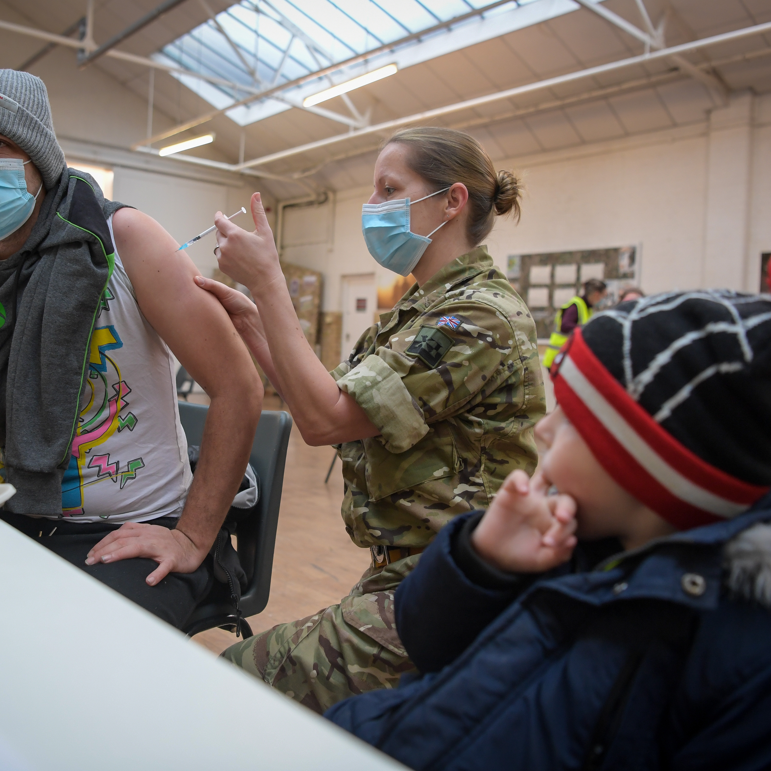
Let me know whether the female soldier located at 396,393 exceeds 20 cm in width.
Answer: yes
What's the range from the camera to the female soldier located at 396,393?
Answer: 112.3 cm
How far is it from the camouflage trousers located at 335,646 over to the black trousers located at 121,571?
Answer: 30.5 cm
